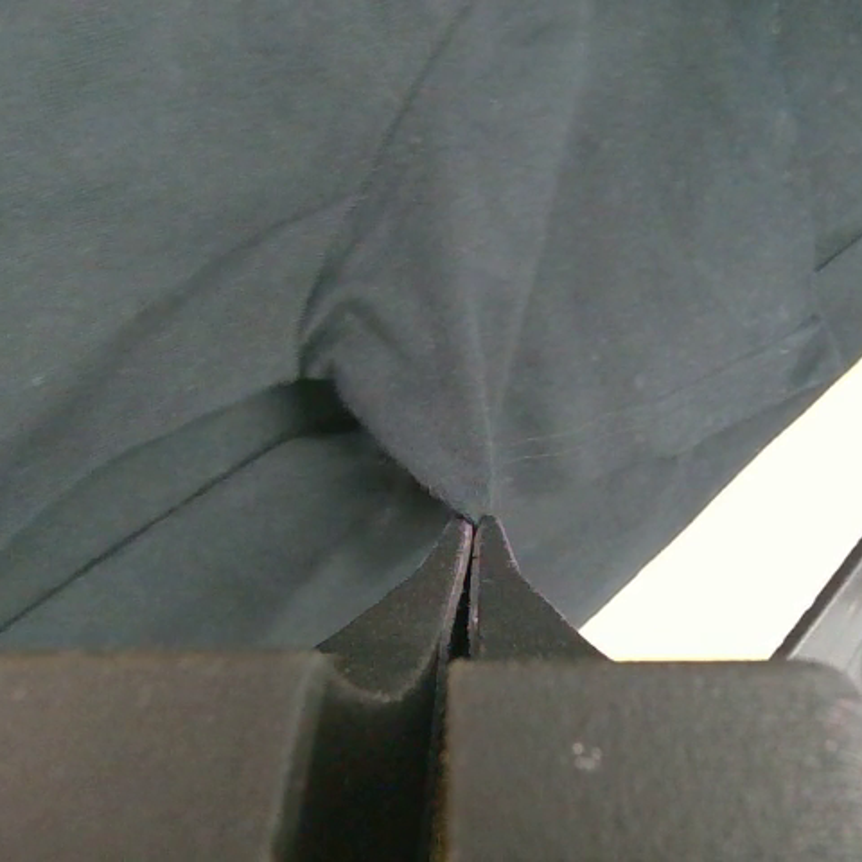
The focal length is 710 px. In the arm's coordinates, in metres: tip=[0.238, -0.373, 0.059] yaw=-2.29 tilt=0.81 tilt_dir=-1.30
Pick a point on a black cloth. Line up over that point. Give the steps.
Black cloth: pixel (297, 279)
Spot straight below the gripper: (427, 498)
Error right in the picture ≈ -0.030 m
Error up in the picture ≈ 0.052 m
Picture right, in the arm's axes = (cos(yaw), sin(yaw)) = (cos(-2.29), sin(-2.29)) = (-0.659, -0.752)
Picture up, in the arm's axes = (-sin(yaw), cos(yaw)) = (0.752, -0.659)
Move = error right × picture right + error up × picture up = -0.030 × (-0.659, -0.752) + 0.052 × (0.752, -0.659) = (0.059, -0.012) m
Goal = tip + move = (0.238, -0.373) + (0.059, -0.012) = (0.297, -0.385) m
Length of the move = √(0.059² + (-0.012)²) = 0.060 m
Lined up before the move (within 0.02 m)? 0.060 ≥ 0.02, so no
